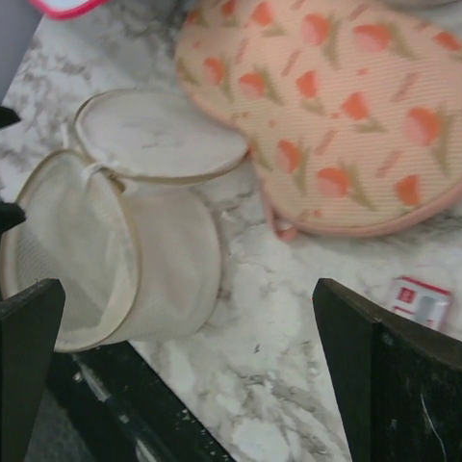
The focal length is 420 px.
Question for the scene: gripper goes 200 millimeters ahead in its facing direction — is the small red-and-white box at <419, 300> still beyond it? No.
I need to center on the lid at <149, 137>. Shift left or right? For the lid at <149, 137>, it's left.
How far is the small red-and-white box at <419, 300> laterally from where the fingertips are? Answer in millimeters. Probably 161 millimeters right.
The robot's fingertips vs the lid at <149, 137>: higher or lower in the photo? The robot's fingertips are lower in the photo.
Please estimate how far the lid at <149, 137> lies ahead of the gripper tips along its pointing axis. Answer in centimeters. Estimated 22.1 centimeters.
